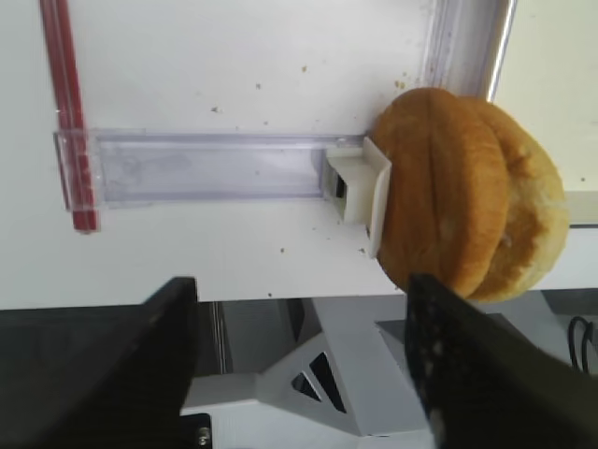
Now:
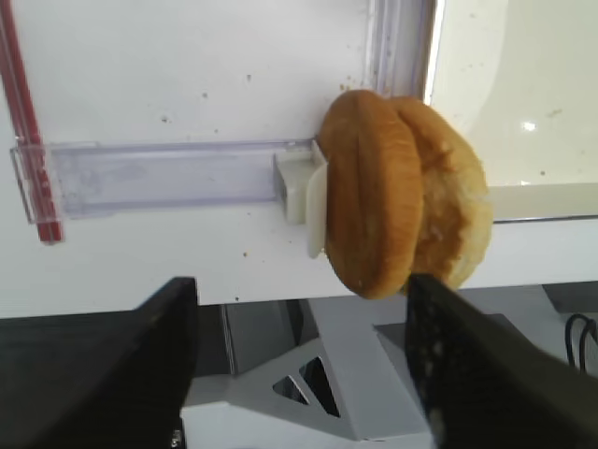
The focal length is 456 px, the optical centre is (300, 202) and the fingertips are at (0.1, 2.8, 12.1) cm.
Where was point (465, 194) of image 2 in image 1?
[543, 201]
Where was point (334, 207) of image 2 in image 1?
[396, 207]
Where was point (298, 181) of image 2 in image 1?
[359, 179]
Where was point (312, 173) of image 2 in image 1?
[379, 171]
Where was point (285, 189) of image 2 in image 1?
[343, 186]
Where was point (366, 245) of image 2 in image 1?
[438, 249]
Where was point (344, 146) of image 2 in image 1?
[411, 145]
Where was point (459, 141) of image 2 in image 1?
[535, 146]
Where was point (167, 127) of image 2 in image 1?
[216, 117]
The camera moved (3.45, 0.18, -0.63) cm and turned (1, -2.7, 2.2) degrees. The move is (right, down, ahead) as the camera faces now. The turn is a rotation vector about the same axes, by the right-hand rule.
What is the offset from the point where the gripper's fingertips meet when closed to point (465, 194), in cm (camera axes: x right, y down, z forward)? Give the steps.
Match in image 1: (543, 201)
Lens distortion: small
With the camera's turn undone = (543, 201) rotated by (-1, 2.7, -2.2) degrees = (571, 199)
Disparity in x = 571 − 465 = 106 px
Pixels from centre = 571 − 300 = 271 px
Depth = (focal length × move right − pixels from centre × move ahead) / disparity = (456 × 3.45 − 271 × (-0.63)) / 106 = (1573.2 − (-170.73)) / 106 = 1743.93 / 106 = 16.5 cm
Right of the camera = (x − centre x) × depth / focal length = (465 − 300) × 16.5 / 456 = 6.0 cm
Down from the camera = (y − centre y) × depth / focal length = (194 − 202) × 16.5 / 456 = -0.3 cm
Offset = (right, down, depth) − fingertips = (6.0, -0.3, 16.5) − (0.1, 2.8, 12.1) = (5.9, -3.1, 4.4) cm
Between the fingers? no
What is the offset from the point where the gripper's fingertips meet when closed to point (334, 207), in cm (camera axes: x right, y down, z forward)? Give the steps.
Match in image 1: (396, 207)
Lens distortion: small
With the camera's turn undone = (396, 207) rotated by (-1, 2.7, -2.2) degrees = (419, 211)
Disparity in x = 419 − 334 = 85 px
Pixels from centre = 419 − 300 = 119 px
Depth = (focal length × move right − pixels from centre × move ahead) / disparity = (456 × 3.45 − 119 × (-0.63)) / 85 = (1573.2 − (-74.97)) / 85 = 1648.17 / 85 = 19.4 cm
Right of the camera = (x − centre x) × depth / focal length = (334 − 300) × 19.4 / 456 = 1.4 cm
Down from the camera = (y − centre y) × depth / focal length = (207 − 202) × 19.4 / 456 = 0.2 cm
Offset = (right, down, depth) − fingertips = (1.4, 0.2, 19.4) − (0.1, 2.8, 12.1) = (1.3, -2.6, 7.3) cm
Between the fingers? no
